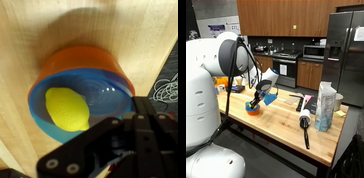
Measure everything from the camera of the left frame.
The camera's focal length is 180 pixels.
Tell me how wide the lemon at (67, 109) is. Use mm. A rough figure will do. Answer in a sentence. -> Width-wise, the lemon at (67, 109) comes in at 43 mm.
